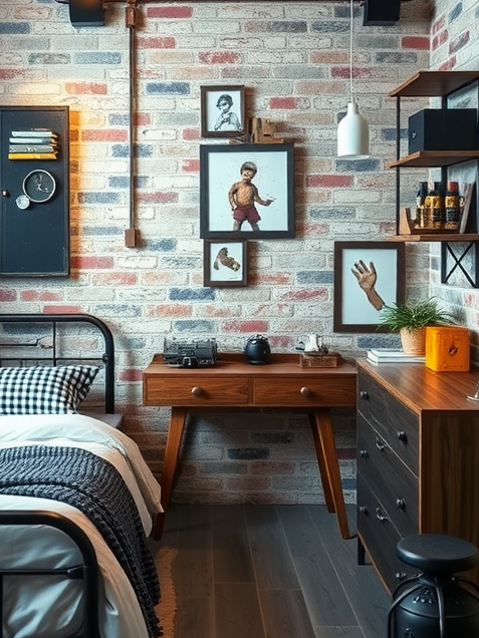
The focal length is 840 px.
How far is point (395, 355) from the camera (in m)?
3.367
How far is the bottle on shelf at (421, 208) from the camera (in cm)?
339.6
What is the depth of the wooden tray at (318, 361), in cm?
384.0
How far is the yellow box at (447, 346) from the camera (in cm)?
319.1
